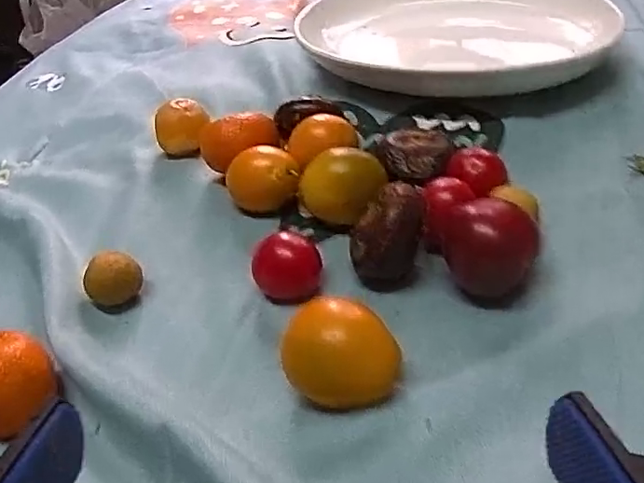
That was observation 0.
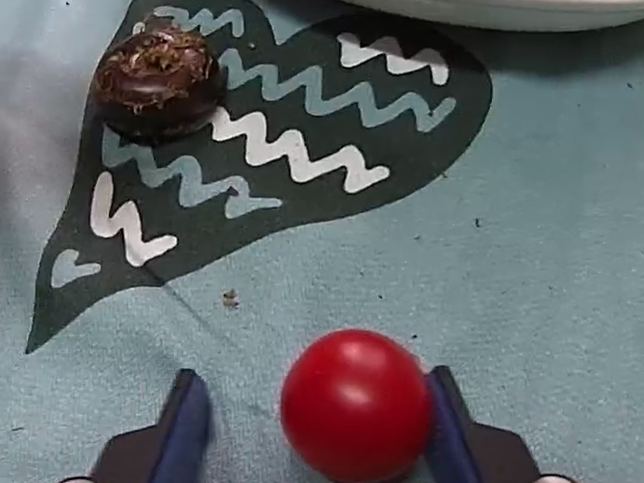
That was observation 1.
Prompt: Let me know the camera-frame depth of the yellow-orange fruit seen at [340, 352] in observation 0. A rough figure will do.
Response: It's roughly 185 mm from the lens.

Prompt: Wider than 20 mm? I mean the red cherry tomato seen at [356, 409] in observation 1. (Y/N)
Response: Y

